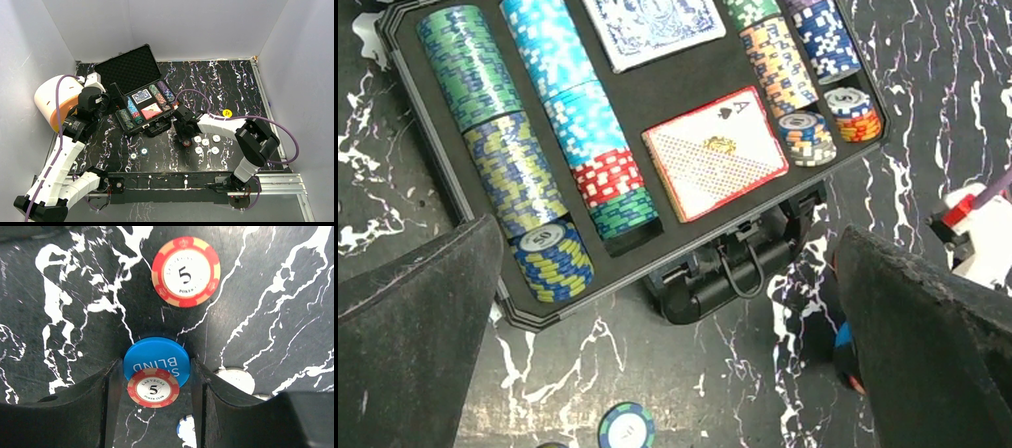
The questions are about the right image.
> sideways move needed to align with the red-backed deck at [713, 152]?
right 2.9 centimeters
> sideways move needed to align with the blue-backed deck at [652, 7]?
left 1.2 centimeters
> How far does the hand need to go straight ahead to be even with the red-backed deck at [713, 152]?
16.9 centimeters
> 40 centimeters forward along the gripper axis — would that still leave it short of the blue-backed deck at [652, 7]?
no
